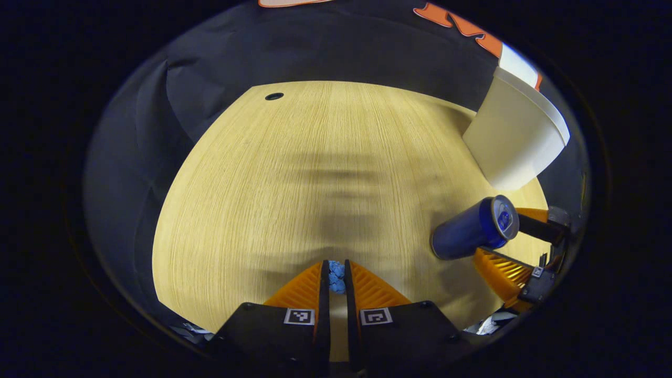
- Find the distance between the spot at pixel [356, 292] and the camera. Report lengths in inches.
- Estimated at 3.2 in.
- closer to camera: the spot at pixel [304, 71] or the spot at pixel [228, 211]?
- The spot at pixel [228, 211].
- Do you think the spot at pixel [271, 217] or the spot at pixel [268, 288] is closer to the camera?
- Pretty sure it's the spot at pixel [268, 288].
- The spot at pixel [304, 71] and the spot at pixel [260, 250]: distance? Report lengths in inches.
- Somewhere around 20.9 in.
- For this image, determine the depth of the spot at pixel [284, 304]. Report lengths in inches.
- 2.5 in from the camera.
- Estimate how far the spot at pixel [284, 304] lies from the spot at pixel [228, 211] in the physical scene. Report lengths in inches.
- Roughly 6.7 in.
